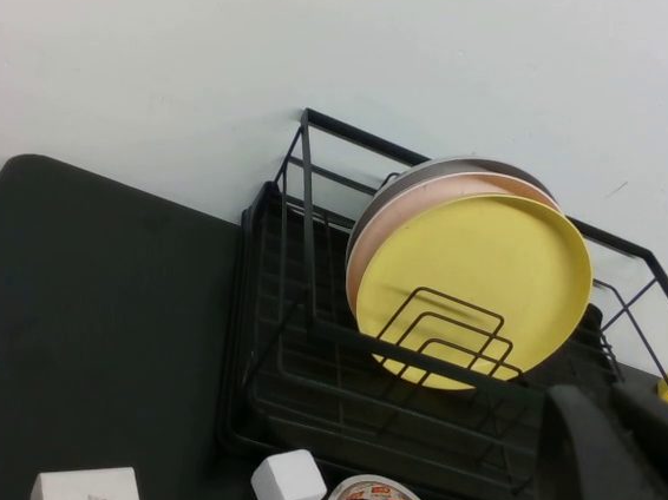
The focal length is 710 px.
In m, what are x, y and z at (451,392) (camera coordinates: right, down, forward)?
(0.110, 0.134, 0.671)

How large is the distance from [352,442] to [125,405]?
0.554ft

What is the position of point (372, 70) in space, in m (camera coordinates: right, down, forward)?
(0.037, -0.174, 0.691)

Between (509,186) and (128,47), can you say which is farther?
(128,47)

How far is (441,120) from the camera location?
728 millimetres

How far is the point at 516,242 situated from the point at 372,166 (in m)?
0.21

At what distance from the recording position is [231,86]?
0.69m

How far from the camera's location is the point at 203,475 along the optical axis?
482 mm

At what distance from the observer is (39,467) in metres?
0.43

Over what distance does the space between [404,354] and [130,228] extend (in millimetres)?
323

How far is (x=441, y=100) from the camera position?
715 mm

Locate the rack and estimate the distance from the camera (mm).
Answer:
(302,355), 611 mm

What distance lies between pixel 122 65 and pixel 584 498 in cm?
66.9

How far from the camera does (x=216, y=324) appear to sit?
61.1 centimetres

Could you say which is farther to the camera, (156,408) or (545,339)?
(545,339)

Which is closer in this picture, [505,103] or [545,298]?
[545,298]

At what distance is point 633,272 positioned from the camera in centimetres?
85.5

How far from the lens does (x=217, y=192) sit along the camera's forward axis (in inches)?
30.07
